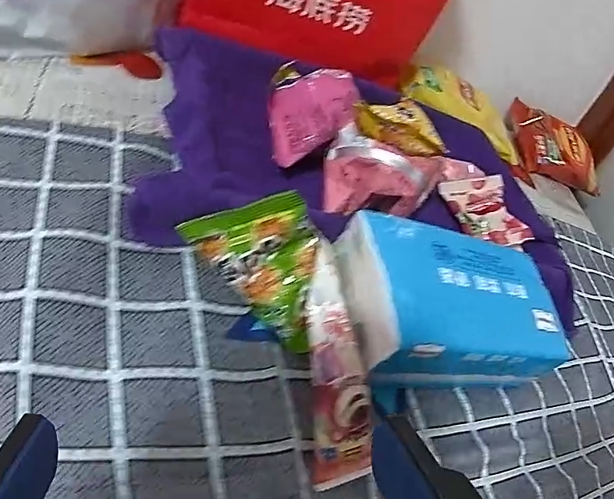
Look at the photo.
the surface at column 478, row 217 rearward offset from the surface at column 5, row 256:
18 centimeters.
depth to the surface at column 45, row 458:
9 centimeters.
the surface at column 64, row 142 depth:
27 centimeters.
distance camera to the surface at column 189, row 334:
23 centimeters.
